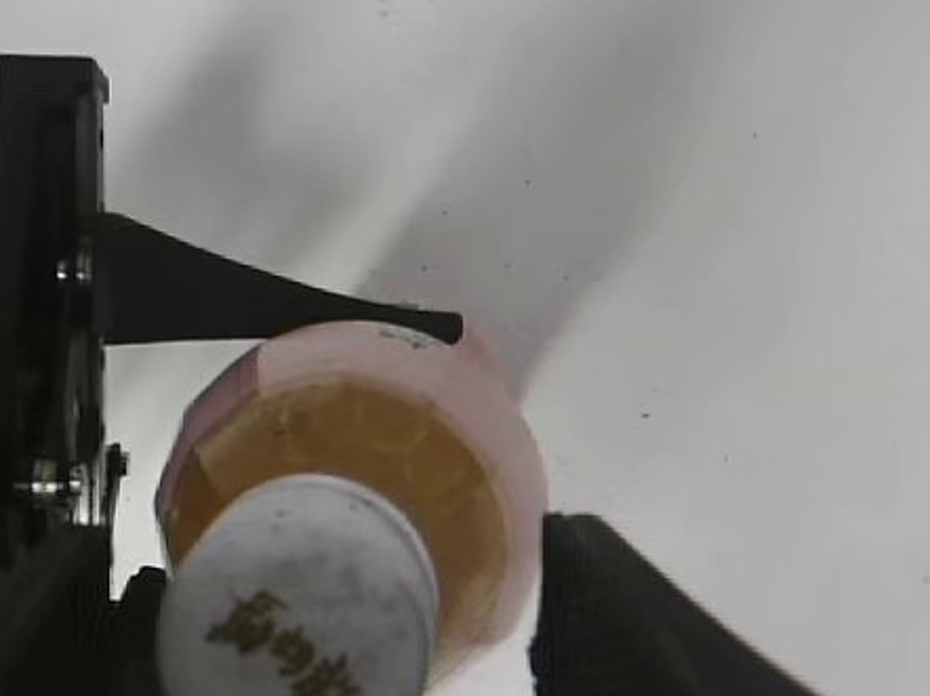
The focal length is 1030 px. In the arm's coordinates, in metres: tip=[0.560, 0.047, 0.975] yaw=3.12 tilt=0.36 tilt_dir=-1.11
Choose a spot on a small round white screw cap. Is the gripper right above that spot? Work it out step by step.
Small round white screw cap: at (297, 627)
Where the gripper would land: (327, 594)
Offset right in the picture ~ -0.001 m
Offset up in the picture ~ 0.002 m
Picture right, in the arm's axes = (cos(yaw), sin(yaw)) = (cos(3.12), sin(3.12)) = (-1.000, 0.022)
Picture up, in the arm's axes = (-sin(yaw), cos(yaw)) = (-0.022, -1.000)
Move = offset right * picture right + offset up * picture up = -0.001 * (-1.000, 0.022) + 0.002 * (-0.022, -1.000) = (0.001, -0.002) m
New position = tip + move = (0.560, 0.047) + (0.001, -0.002) = (0.561, 0.045) m
Length of the move = sqrt(0.001**2 + (-0.002)**2) = 0.002 m
Lined up (within 0.02 m)? 0.002 < 0.02, so yes
